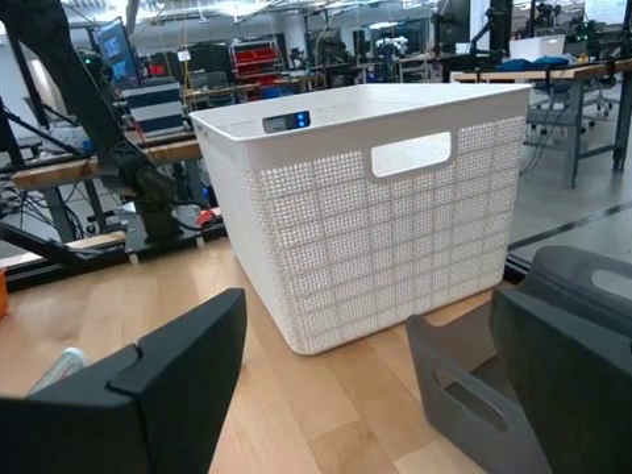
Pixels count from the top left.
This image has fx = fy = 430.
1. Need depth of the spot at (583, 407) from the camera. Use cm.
7.3 centimetres, roughly.
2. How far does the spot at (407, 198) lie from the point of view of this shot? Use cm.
The spot at (407, 198) sits about 38.2 centimetres away.
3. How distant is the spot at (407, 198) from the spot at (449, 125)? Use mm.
Estimated: 73 millimetres.
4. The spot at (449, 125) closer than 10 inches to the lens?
no
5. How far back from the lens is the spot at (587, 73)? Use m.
Estimated at 2.711 metres.
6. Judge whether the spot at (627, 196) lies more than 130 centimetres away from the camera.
yes
